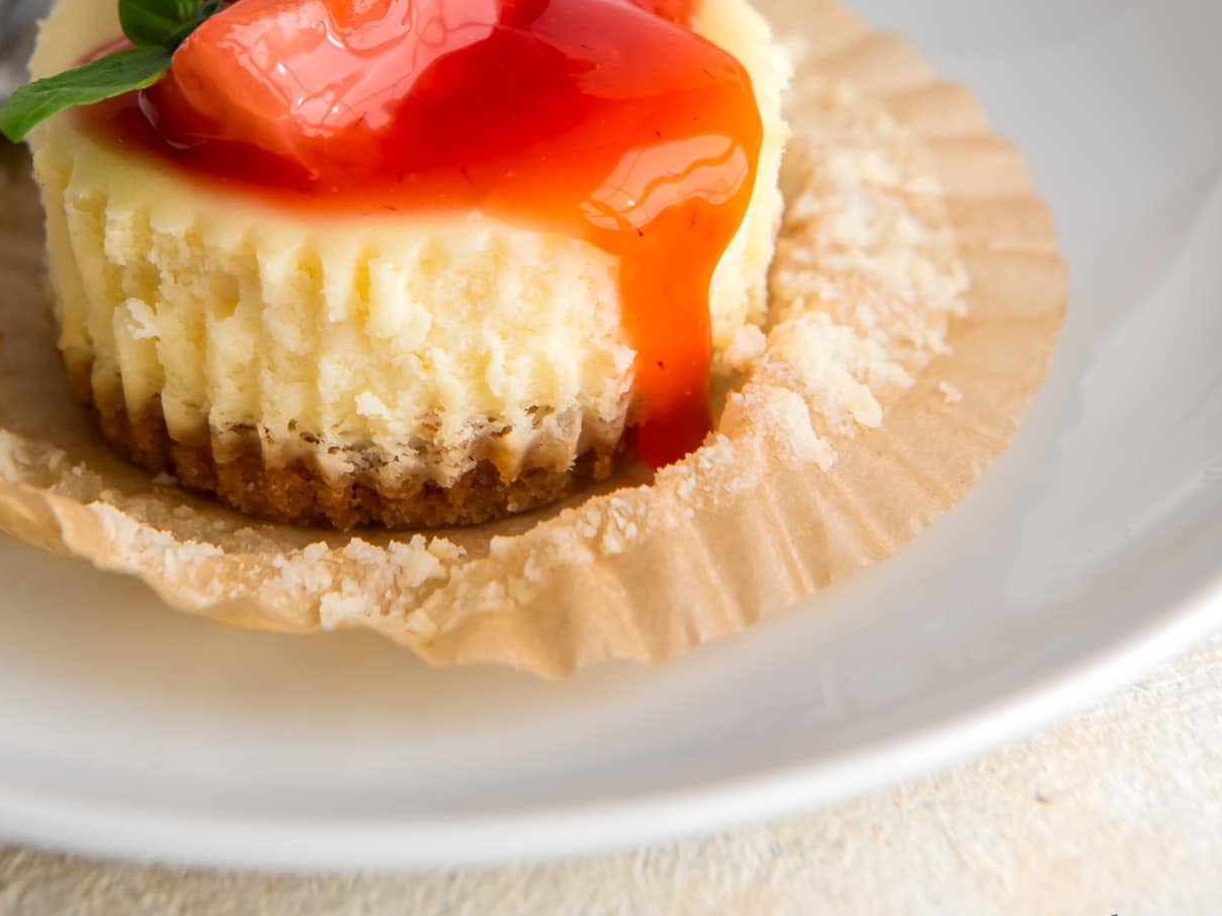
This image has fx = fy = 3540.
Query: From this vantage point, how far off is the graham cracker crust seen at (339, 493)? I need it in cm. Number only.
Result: 29.4
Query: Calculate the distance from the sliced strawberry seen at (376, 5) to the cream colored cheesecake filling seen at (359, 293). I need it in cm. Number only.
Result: 2.3
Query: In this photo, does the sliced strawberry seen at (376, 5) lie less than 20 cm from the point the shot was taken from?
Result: no
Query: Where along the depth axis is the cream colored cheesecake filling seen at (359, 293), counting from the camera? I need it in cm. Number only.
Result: 28.6
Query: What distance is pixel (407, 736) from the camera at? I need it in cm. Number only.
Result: 26.5
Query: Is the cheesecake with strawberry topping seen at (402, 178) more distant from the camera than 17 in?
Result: no
